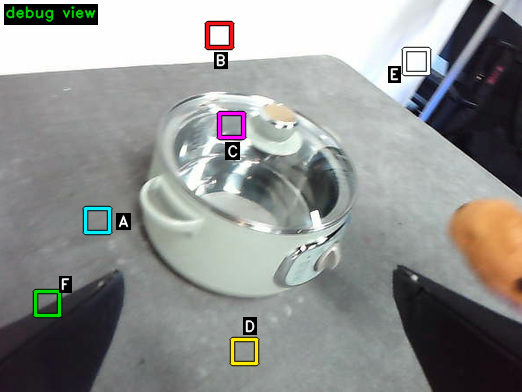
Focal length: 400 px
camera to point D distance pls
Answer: Around 43.4 cm.
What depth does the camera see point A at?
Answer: 50.2 cm, roughly.
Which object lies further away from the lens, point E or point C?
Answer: I'd go with point E.
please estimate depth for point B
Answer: Somewhere near 85.8 cm.
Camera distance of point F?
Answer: Roughly 41.0 cm.
